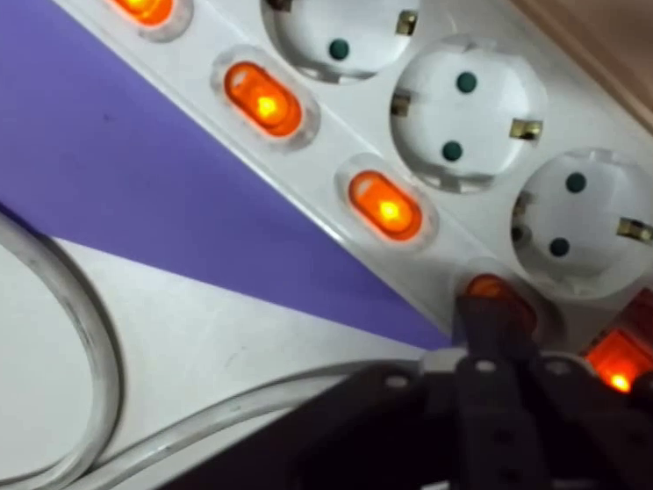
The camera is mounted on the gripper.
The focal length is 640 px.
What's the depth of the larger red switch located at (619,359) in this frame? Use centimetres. 17.0 centimetres
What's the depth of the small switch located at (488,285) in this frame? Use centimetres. 17.0 centimetres
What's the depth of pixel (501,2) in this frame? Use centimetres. 15.5 centimetres
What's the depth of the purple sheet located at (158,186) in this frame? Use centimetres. 21.4 centimetres
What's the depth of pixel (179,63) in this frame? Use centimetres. 16.9 centimetres
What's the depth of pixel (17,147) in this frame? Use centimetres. 21.6 centimetres
